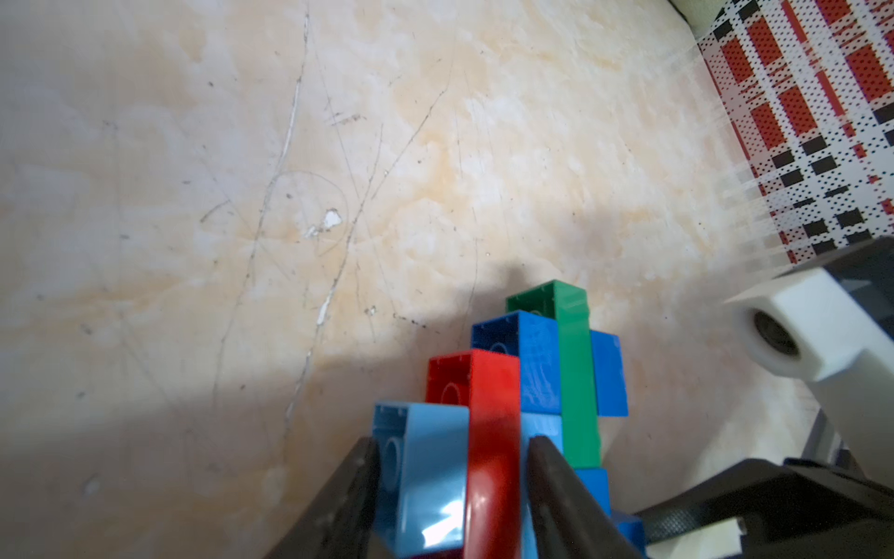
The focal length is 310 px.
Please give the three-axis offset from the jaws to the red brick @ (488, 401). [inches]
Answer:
Should be 0.4 inches right, 0.6 inches up and 0.2 inches forward.
